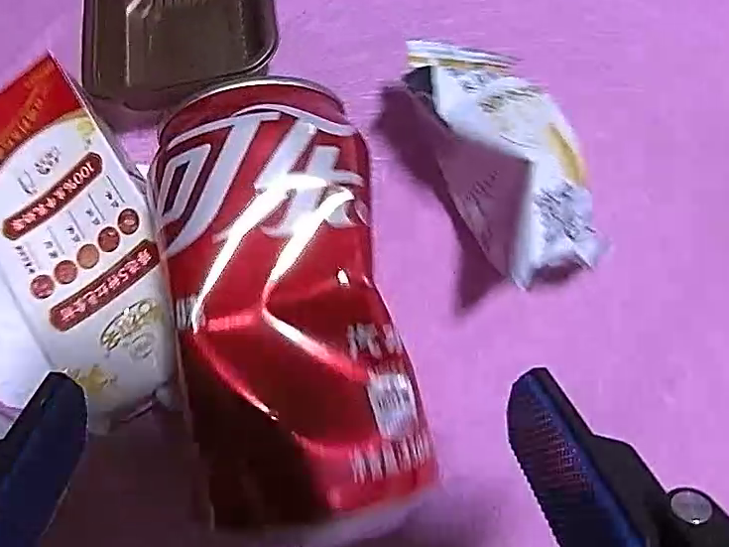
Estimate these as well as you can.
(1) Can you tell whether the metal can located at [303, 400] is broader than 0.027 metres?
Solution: Yes
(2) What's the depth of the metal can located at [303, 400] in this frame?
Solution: 4.9 inches
